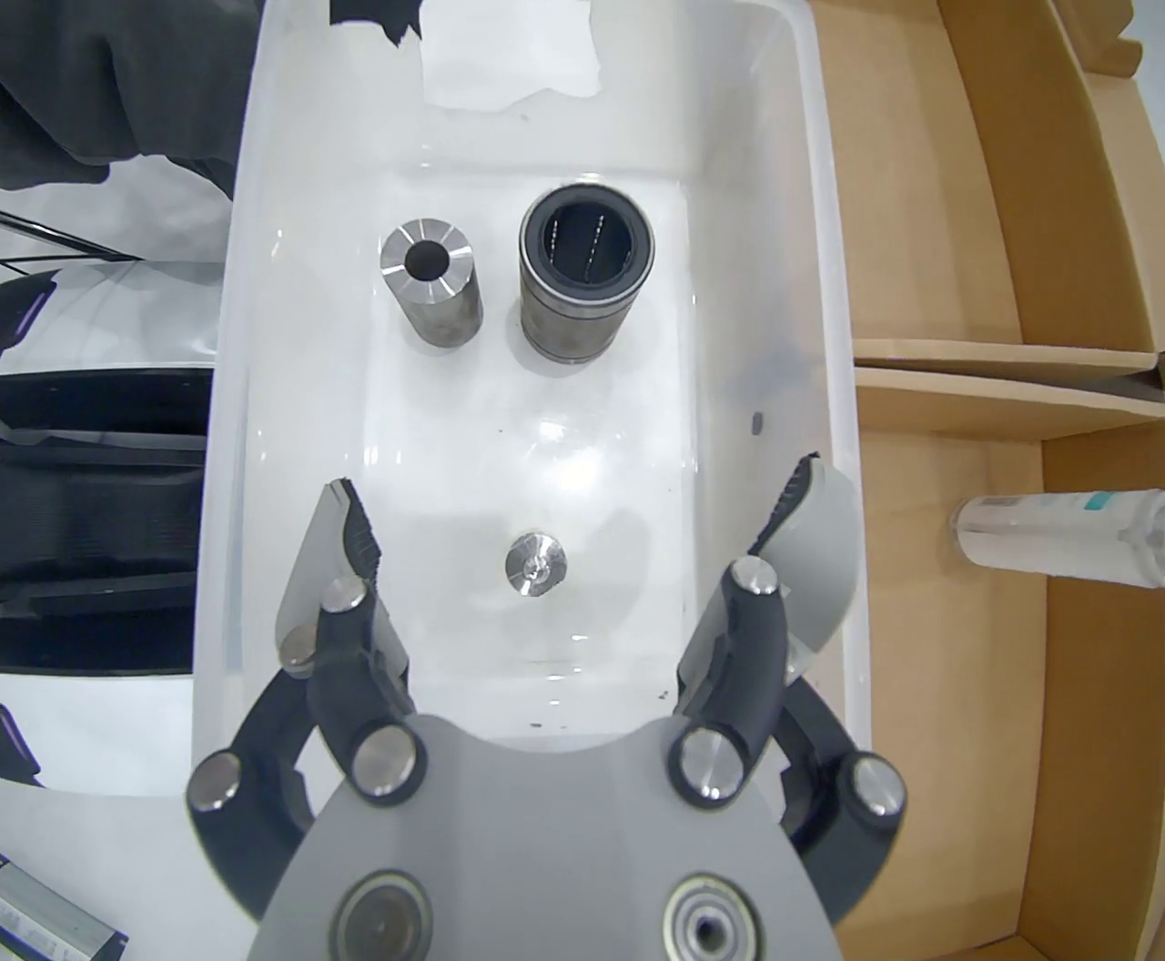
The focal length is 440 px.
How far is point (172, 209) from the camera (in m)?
0.801
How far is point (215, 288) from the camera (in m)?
0.442
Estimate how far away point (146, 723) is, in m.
0.394
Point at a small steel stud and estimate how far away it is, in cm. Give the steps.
Location: (536, 564)
Edge pixels: (508, 581), (561, 546)
Span in the image = √((561 − 508)² + (581 − 546)²) = 64 px
Real span ≈ 2.5 cm
Distance from the camera = focal length × real span / span in the image = 440 × 2.5 / 64 = 17.2 cm
